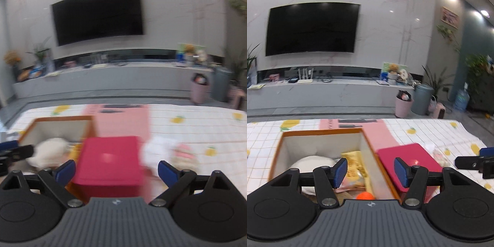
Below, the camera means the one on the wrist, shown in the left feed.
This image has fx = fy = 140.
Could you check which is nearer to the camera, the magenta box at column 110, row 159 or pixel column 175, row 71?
The magenta box at column 110, row 159 is closer.
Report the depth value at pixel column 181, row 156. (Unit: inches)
The camera is 12.8 in from pixel column 181, row 156.
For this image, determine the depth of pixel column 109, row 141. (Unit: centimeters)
Depth: 30.3 cm.
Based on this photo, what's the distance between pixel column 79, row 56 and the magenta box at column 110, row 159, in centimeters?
Close to 201.8 cm.
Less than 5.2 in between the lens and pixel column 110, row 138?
No
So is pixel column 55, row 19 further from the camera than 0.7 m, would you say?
Yes
